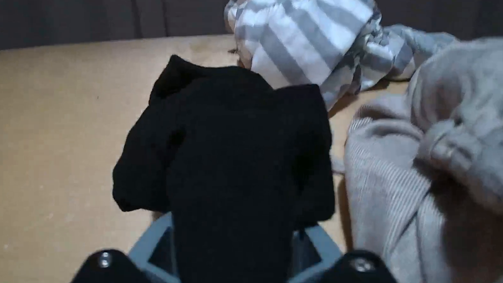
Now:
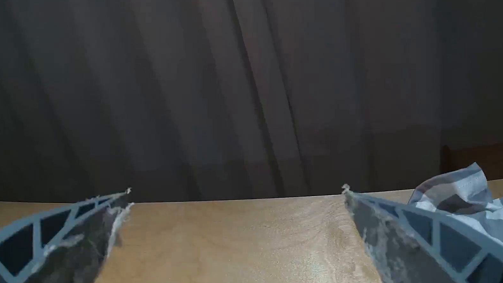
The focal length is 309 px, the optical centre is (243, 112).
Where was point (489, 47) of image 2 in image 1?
out of view
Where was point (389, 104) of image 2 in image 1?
hidden
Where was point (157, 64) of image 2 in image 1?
out of view
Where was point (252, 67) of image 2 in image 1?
out of view
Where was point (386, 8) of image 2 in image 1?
out of view
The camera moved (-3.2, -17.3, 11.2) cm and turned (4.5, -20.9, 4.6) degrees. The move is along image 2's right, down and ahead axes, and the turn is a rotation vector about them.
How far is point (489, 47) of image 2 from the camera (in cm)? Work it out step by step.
In image 1: out of view, so can't triangulate
Depth: about 73.0 cm
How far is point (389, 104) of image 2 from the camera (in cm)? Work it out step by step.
In image 1: hidden, so can't triangulate
Depth: about 83.0 cm
